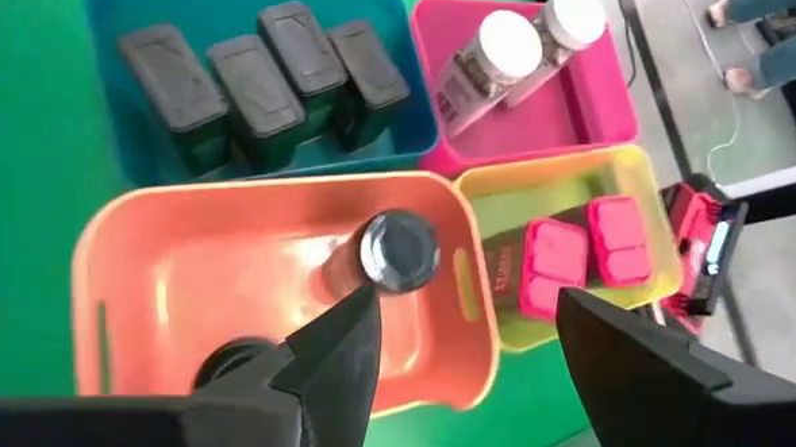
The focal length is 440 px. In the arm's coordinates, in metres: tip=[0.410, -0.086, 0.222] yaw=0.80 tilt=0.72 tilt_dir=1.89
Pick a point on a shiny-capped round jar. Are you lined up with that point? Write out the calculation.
Shiny-capped round jar: at (400, 249)
Going straight down, the gripper lands at: (331, 331)
Offset right in the picture ≈ 0.016 m
Offset up in the picture ≈ 0.038 m
Picture right, in the arm's axes = (cos(yaw), sin(yaw)) = (cos(0.80), sin(0.80)) = (0.697, 0.717)
Picture up, in the arm's axes = (-sin(yaw), cos(yaw)) = (-0.717, 0.697)
Move = offset right * picture right + offset up * picture up = 0.016 * (0.697, 0.717) + 0.038 * (-0.717, 0.697) = (-0.016, 0.038) m
Target = tip + move = (0.410, -0.086) + (-0.016, 0.038) = (0.394, -0.048) m
Length of the move = sqrt((-0.016)^2 + 0.038^2) = 0.041 m
Lined up (within 0.02 m)? 0.041 >= 0.02, so no
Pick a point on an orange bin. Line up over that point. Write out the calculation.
Orange bin: at (161, 276)
Going straight down, the gripper lands at: (331, 331)
Offset right in the picture ≈ -0.109 m
Offset up in the picture ≈ 0.031 m
Picture right, in the arm's axes = (cos(yaw), sin(yaw)) = (cos(0.80), sin(0.80)) = (0.697, 0.717)
Picture up, in the arm's axes = (-sin(yaw), cos(yaw)) = (-0.717, 0.697)
Move = offset right * picture right + offset up * picture up = -0.109 * (0.697, 0.717) + 0.031 * (-0.717, 0.697) = (-0.098, -0.057) m
Target = tip + move = (0.410, -0.086) + (-0.098, -0.057) = (0.312, -0.143) m
Length of the move = sqrt((-0.098)^2 + (-0.057)^2) = 0.113 m
Lined up already (within 0.02 m)? 0.113 >= 0.02, so no
